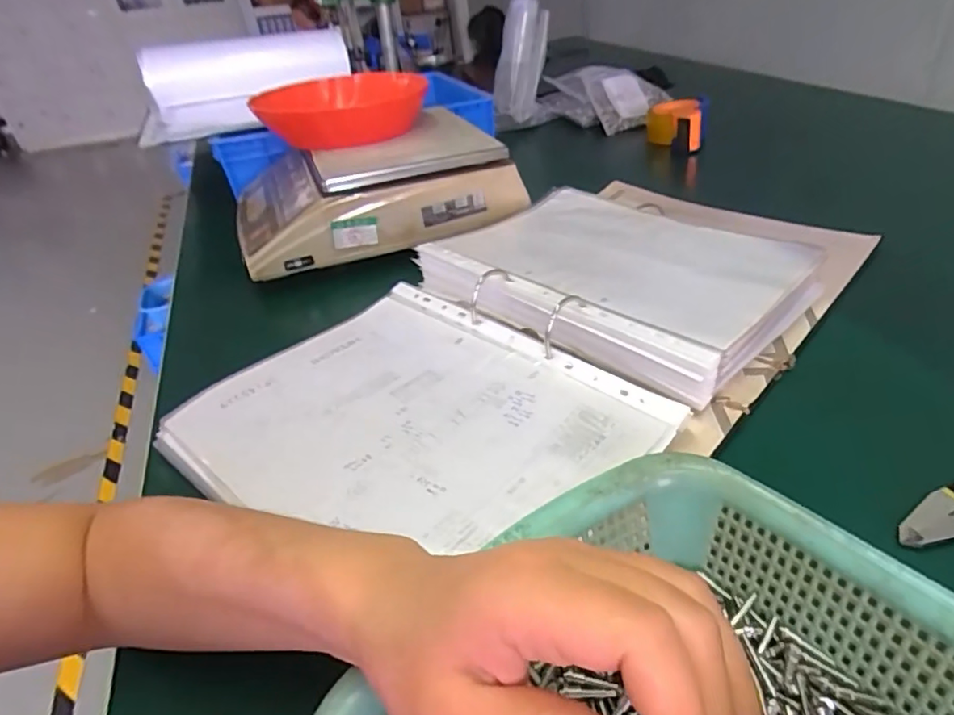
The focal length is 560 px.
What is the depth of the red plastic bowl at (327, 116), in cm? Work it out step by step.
Edges: (249, 109), (428, 82)
Real size ~ 22.5 cm
Size in the image = sqrt((428 - 249)**2 + (109 - 82)**2) = 181 px
Depth = focal length * real size / size in the image = 560 * 22.5 / 181 = 69.6 cm
